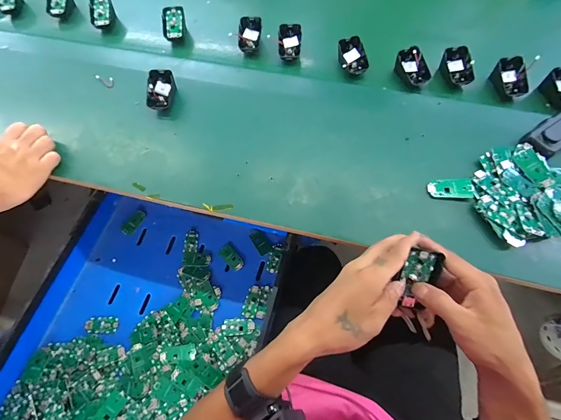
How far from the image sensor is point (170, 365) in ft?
1.82

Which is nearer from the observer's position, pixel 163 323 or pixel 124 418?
pixel 124 418

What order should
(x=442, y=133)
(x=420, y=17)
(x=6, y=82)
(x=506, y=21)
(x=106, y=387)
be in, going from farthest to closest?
(x=506, y=21) > (x=420, y=17) > (x=6, y=82) > (x=106, y=387) > (x=442, y=133)

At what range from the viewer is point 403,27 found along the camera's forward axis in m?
0.76

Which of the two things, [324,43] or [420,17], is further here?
[324,43]

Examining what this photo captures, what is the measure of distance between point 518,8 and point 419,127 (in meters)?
0.61

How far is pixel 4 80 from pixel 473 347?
3.027 feet

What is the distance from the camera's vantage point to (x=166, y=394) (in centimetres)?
52.5

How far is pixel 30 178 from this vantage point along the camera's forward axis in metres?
0.48

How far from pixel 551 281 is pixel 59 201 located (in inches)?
63.84

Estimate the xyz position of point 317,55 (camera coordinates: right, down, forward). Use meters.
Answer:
(0.120, -0.498, 0.960)

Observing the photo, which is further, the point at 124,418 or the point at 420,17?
the point at 420,17

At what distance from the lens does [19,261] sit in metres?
1.24

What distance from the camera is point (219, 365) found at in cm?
55.1

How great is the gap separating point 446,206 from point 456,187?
0.03m

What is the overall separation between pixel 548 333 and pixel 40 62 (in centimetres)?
156.3

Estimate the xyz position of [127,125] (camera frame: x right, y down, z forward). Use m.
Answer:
(-0.273, -0.152, 0.533)

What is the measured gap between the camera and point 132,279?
2.173 ft

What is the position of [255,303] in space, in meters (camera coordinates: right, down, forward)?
(-0.051, 0.195, 0.617)

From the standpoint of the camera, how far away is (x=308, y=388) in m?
0.48

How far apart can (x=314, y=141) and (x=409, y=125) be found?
16.5cm

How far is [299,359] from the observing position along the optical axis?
0.28m

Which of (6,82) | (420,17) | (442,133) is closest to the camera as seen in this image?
(442,133)
